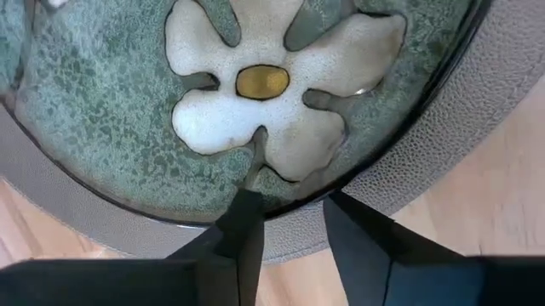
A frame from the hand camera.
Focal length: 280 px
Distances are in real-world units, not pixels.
From pixel column 454, row 153 to pixel column 526, row 54 it is 3.5 centimetres.
The estimated distance from pixel column 363, row 276 to pixel column 427, row 54 is 7.2 centimetres.
In this image, the depth of pixel column 363, row 276 is roughly 7.2 centimetres.
The distance from the camera to pixel column 427, row 54 is 8.9 centimetres.
The camera is separated from pixel column 526, row 54 by 8.2 centimetres.
